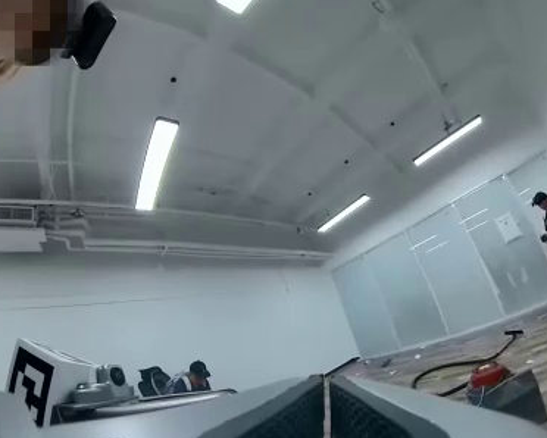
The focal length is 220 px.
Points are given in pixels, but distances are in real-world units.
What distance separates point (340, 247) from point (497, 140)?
4338 mm

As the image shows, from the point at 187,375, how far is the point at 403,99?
5.06m

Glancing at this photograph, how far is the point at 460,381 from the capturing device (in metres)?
1.34

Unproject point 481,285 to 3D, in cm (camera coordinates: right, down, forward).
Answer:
(376.2, 103.6, 280.9)

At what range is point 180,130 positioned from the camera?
3.18 meters

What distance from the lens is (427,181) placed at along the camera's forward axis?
4.05 m

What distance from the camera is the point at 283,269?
5.10 meters

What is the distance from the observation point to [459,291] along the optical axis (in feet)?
10.20

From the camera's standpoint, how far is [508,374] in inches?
23.95

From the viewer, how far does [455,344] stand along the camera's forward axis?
8.411ft

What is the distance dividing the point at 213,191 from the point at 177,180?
0.72m

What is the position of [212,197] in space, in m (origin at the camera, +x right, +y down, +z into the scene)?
(-1.191, -0.431, 4.497)

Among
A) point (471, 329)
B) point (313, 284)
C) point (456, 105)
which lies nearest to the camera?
point (471, 329)

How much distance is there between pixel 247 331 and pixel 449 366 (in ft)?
11.18

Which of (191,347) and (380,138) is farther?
(380,138)

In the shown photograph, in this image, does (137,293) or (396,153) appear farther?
(396,153)

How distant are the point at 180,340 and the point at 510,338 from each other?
16.269 feet

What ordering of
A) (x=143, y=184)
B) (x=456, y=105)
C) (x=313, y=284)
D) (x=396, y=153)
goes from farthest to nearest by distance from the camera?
1. (x=313, y=284)
2. (x=396, y=153)
3. (x=456, y=105)
4. (x=143, y=184)

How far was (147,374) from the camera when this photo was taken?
95.15 inches

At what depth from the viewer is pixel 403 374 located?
236.3 cm

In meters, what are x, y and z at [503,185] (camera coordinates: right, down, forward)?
(4.059, -0.894, 2.804)

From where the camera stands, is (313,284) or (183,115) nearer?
(183,115)

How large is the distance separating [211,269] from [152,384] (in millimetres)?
2268
